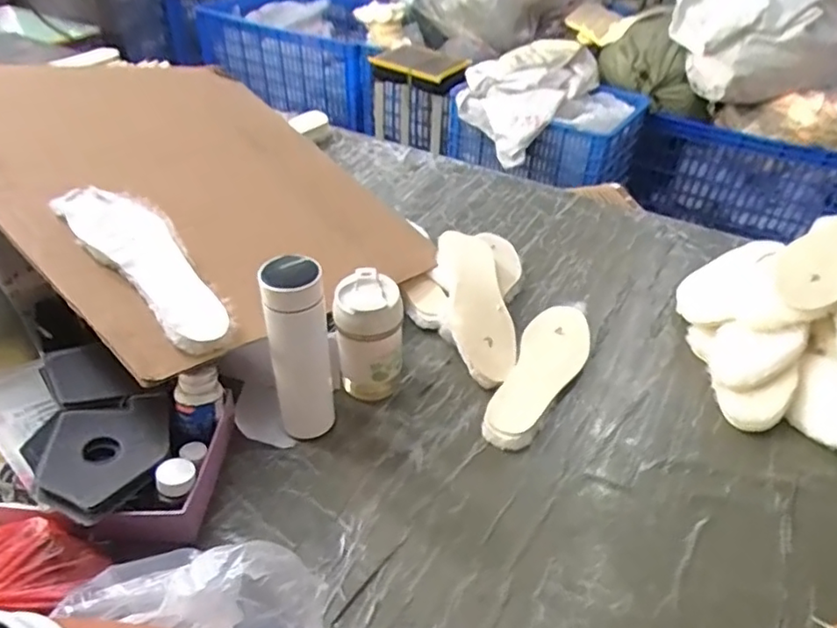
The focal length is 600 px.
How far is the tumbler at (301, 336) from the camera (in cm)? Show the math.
Opposite edges: (285, 255), (315, 438)
Actual span ≈ 21.4 cm
Span in pixels = √((315 − 285)² + (438 − 255)²) = 185 px
Distance from the camera = focal length × actual span / span in pixels = 600 × 21.4 / 185 = 69.4 cm
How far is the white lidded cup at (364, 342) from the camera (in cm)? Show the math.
Opposite edges: (368, 267), (368, 401)
Actual span ≈ 17.0 cm
Span in pixels = 401 − 267 = 134 px
Distance from the camera = focal length × actual span / span in pixels = 600 × 17.0 / 134 = 76.1 cm
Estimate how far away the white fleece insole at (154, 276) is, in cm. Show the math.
Opposite edges: (74, 188), (222, 347)
Actual span ≈ 24.8 cm
Span in pixels = √((222 − 74)² + (347 − 188)²) = 217 px
Distance from the camera = focal length × actual span / span in pixels = 600 × 24.8 / 217 = 68.6 cm
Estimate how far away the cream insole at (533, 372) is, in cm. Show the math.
Opposite edges: (574, 306), (502, 449)
Actual span ≈ 21.3 cm
Span in pixels = √((574 − 502)² + (449 − 306)²) = 160 px
Distance from the camera = focal length × actual span / span in pixels = 600 × 21.3 / 160 = 79.9 cm
